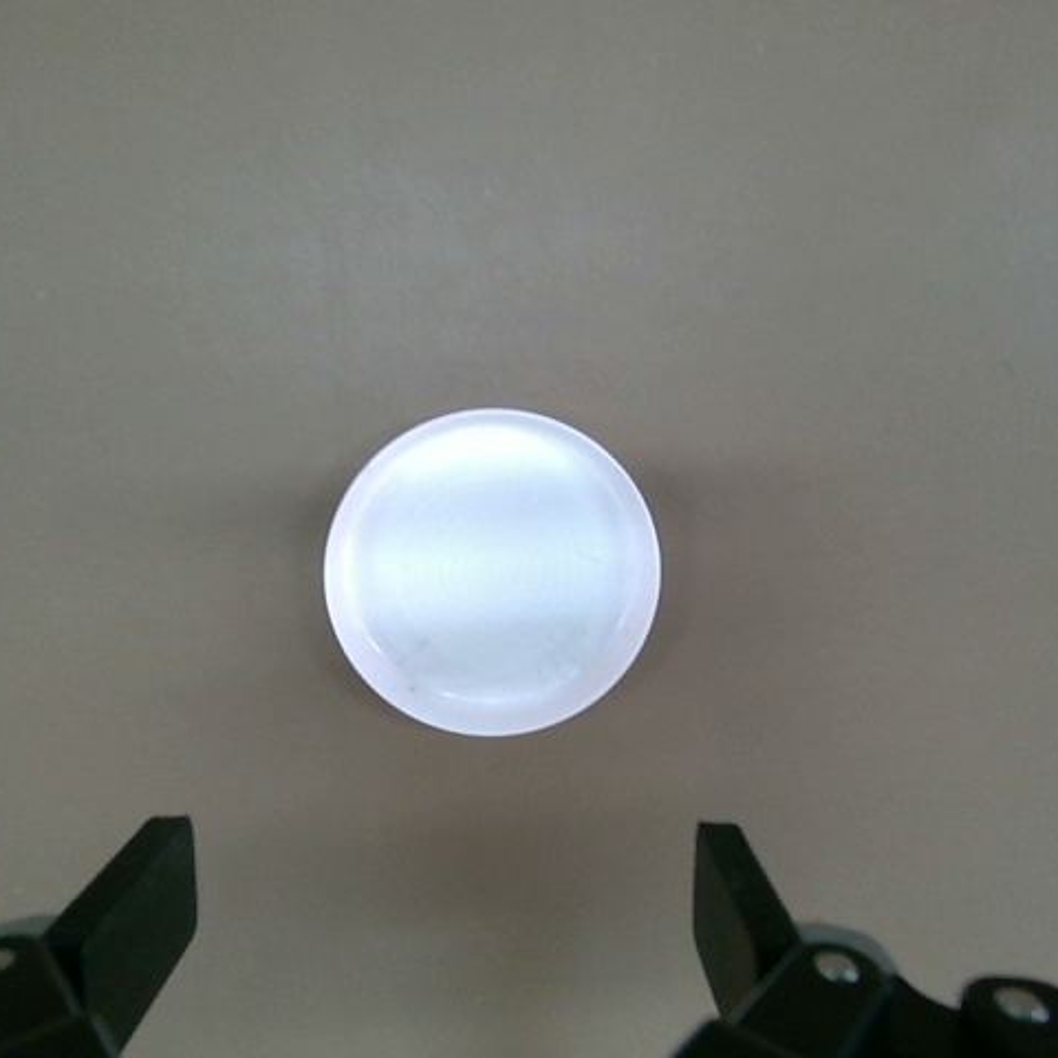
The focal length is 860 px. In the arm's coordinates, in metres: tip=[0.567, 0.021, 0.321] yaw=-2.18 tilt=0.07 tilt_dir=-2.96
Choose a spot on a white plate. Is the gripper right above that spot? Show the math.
White plate: at (492, 569)
Where the gripper would land: (456, 545)
Error right in the image ≈ 0.021 m
Error up in the image ≈ -0.014 m
Image right, in the arm's axes = (cos(yaw), sin(yaw)) = (cos(-2.18), sin(-2.18)) = (-0.572, -0.820)
Image up, in the arm's axes = (-sin(yaw), cos(yaw)) = (0.820, -0.572)
Move = error right * image right + error up * image up = 0.021 * (-0.572, -0.820) + (-0.014) * (0.820, -0.572) = (-0.023, -0.009) m
New position = tip + move = (0.567, 0.021) + (-0.023, -0.009) = (0.544, 0.012) m
Length of the move = sqrt((-0.023)^2 + (-0.009)^2) = 0.025 m
Lined up (within 0.02 m)? 0.025 >= 0.02, so no
